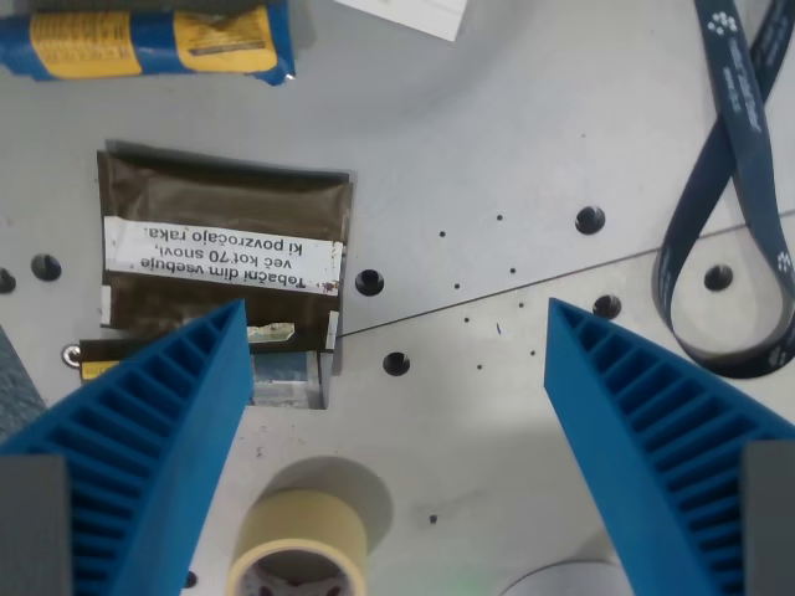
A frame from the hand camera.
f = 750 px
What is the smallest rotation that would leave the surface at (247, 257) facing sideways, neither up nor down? approx. 87 deg
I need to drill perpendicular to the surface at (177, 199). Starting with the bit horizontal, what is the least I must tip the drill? approx. 84 deg
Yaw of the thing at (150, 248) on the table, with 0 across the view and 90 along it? approx. 7 deg
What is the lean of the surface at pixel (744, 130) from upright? approx. 79 deg
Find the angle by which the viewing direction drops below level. approx. 66 deg
